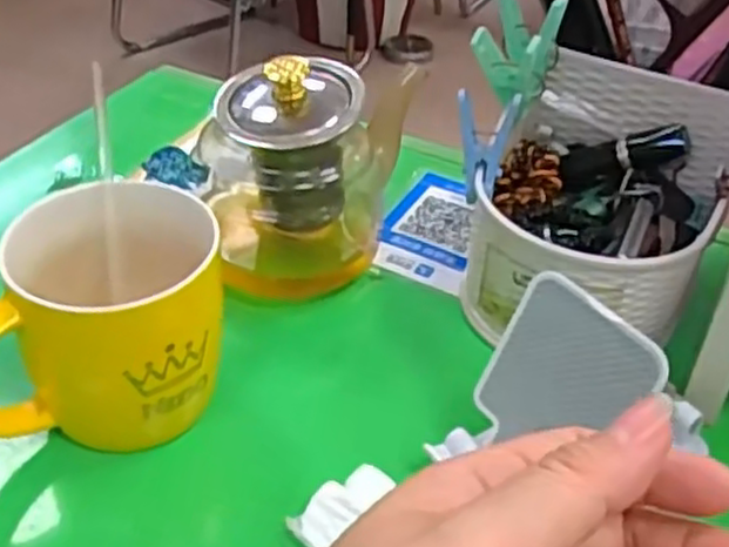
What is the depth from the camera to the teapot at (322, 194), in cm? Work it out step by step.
Edge pixels: (307, 56), (307, 299)
Real span across the line of sight ≈ 12.9 cm
Span in the image = 299 - 56 = 243 px
Focal length ≈ 880 px
Distance from the camera = focal length * real span / span in the image = 880 * 12.9 / 243 = 46.7 cm
